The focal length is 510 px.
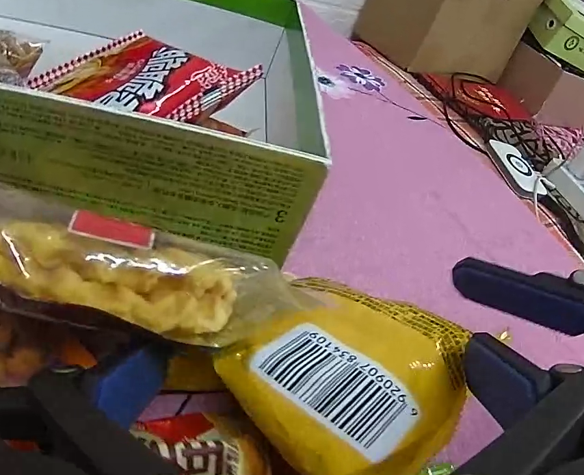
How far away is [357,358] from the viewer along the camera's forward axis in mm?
121

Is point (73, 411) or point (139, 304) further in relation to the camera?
point (139, 304)

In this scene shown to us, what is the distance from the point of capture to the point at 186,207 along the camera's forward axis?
19.2 centimetres

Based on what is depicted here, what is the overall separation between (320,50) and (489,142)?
278 mm

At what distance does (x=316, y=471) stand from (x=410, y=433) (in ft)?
0.079

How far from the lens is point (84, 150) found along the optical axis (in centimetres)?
17.0

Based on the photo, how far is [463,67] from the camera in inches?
30.86

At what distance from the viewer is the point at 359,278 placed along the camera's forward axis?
0.814 feet

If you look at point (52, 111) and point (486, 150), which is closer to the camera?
point (52, 111)

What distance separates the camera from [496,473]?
0.200ft

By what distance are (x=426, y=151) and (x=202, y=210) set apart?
0.237 metres

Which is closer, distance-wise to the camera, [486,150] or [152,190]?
[152,190]

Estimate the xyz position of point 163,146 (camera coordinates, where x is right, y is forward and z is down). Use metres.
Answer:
(-0.045, 0.171, -0.031)

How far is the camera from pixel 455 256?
0.291 m

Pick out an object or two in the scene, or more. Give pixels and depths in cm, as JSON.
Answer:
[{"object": "red packet", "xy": [161, 73], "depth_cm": 21.4}, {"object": "yellow packet", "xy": [340, 395], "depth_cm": 11.5}, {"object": "green box", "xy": [46, 142], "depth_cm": 16.5}, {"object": "pink worktop", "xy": [407, 188], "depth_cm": 32.9}]

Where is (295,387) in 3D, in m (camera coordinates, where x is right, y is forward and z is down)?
(0.001, 0.116, 0.035)

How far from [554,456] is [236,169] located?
0.142 m

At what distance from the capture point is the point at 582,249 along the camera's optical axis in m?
0.543
